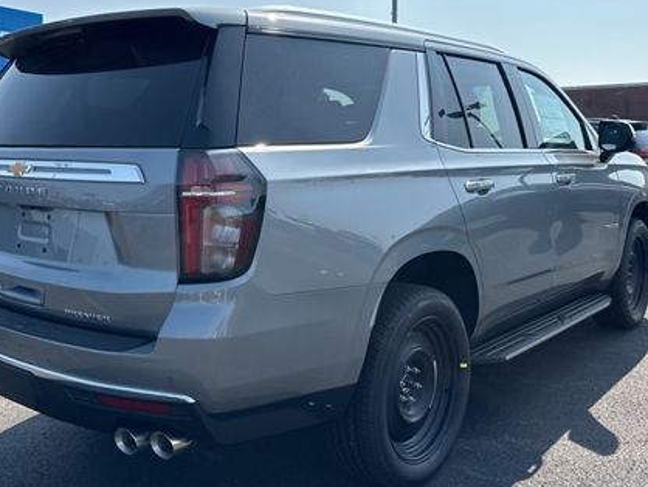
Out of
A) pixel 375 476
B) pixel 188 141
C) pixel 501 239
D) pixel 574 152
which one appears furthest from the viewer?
pixel 574 152

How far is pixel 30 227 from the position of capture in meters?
2.82

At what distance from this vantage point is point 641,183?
225 inches

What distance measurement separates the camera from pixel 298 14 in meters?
2.93

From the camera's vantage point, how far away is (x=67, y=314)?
2.66 metres

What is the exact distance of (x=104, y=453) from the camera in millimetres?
3564

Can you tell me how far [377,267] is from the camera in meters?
2.82

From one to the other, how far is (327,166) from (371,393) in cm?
90

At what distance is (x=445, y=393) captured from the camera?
11.5ft

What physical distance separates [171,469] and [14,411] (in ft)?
3.92

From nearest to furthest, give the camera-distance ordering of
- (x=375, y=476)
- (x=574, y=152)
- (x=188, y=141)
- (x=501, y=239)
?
(x=188, y=141) < (x=375, y=476) < (x=501, y=239) < (x=574, y=152)

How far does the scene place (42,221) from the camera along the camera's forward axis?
109 inches

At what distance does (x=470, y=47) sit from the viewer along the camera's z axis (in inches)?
156

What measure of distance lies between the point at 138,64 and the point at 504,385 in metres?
3.04

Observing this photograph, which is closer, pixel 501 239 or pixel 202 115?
pixel 202 115

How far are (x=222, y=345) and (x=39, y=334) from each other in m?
0.78

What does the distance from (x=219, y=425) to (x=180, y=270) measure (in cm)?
53

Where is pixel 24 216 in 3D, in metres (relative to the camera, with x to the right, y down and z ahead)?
(-1.19, -0.11, 2.85)

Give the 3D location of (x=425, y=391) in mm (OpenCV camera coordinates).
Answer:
(469, 684, 3441)

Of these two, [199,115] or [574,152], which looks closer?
[199,115]

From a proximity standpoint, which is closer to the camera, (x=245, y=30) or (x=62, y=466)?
(x=245, y=30)

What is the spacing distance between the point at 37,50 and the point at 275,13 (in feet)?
3.69

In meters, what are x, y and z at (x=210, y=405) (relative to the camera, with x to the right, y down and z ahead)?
(-0.37, 0.53, 2.41)
